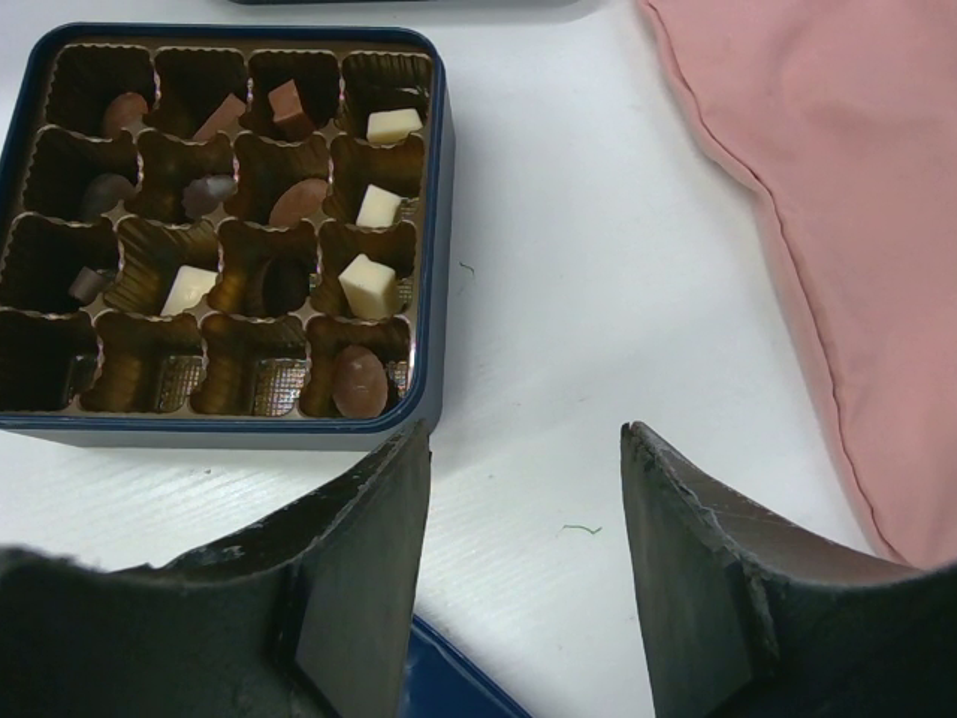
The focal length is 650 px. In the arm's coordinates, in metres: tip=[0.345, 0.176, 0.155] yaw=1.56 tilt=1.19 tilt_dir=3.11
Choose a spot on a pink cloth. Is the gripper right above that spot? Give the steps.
Pink cloth: at (936, 127)
Where the gripper would land: (514, 496)
Gap right in the image ~ 0.199 m
Gap up in the image ~ 0.167 m
Image right, in the arm's axes = (cos(yaw), sin(yaw)) = (cos(1.56), sin(1.56)) = (0.011, 1.000)
Image up, in the arm's axes = (-sin(yaw), cos(yaw)) = (-1.000, 0.011)
Move = gap right * image right + gap up * image up = 0.199 * (0.011, 1.000) + 0.167 * (-1.000, 0.011) = (-0.165, 0.201) m
New position = tip + move = (0.345, 0.176) + (-0.165, 0.201) = (0.180, 0.377) m
Distance to move = sqrt((-0.165)**2 + 0.201**2) = 0.260 m
Lined up (within 0.02 m)? 0.260 >= 0.02, so no
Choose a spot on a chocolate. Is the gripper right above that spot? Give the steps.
Chocolate: at (359, 380)
Where the gripper would land: (514, 496)
Gap right in the image ~ -0.068 m
Gap up in the image ~ 0.046 m
Image right, in the arm's axes = (cos(yaw), sin(yaw)) = (cos(1.56), sin(1.56)) = (0.011, 1.000)
Image up, in the arm's axes = (-sin(yaw), cos(yaw)) = (-1.000, 0.011)
Move = gap right * image right + gap up * image up = -0.068 * (0.011, 1.000) + 0.046 * (-1.000, 0.011) = (-0.047, -0.067) m
New position = tip + move = (0.345, 0.176) + (-0.047, -0.067) = (0.298, 0.109) m
Distance to move = sqrt((-0.047)**2 + (-0.067)**2) = 0.082 m
Lined up (within 0.02 m)? 0.082 >= 0.02, so no
